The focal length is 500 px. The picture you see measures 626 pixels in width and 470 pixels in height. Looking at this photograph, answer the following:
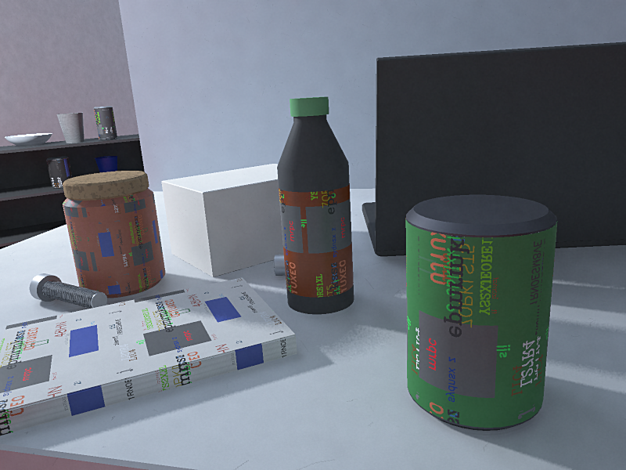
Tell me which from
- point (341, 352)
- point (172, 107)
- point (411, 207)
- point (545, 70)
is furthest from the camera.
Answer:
point (172, 107)

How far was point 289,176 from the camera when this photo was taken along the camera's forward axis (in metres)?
0.378

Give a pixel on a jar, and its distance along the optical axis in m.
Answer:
(113, 232), 0.442 m

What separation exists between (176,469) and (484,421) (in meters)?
0.155

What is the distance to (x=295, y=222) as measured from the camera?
386mm

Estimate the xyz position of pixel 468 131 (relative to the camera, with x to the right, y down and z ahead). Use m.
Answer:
(0.140, -0.094, 0.450)

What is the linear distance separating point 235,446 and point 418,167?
1.014 ft

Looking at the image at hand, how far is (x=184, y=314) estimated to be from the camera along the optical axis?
383mm

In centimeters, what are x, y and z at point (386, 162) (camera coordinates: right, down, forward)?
(6.9, -6.8, 46.8)

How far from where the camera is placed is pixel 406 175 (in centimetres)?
47.6

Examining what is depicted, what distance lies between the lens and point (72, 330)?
0.368m

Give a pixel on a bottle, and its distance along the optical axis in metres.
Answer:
[315, 212], 0.379 metres

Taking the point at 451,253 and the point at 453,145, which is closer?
the point at 451,253

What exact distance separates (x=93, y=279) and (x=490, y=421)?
357 millimetres

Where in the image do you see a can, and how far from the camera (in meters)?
(479, 308), 0.234 meters

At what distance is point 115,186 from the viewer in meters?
0.437

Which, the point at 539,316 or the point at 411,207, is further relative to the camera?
the point at 411,207

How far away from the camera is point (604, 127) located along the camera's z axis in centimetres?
44.7

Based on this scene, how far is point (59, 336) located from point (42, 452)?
11.2cm

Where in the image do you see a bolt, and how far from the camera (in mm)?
(65,292), 437 mm

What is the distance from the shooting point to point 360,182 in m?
0.896
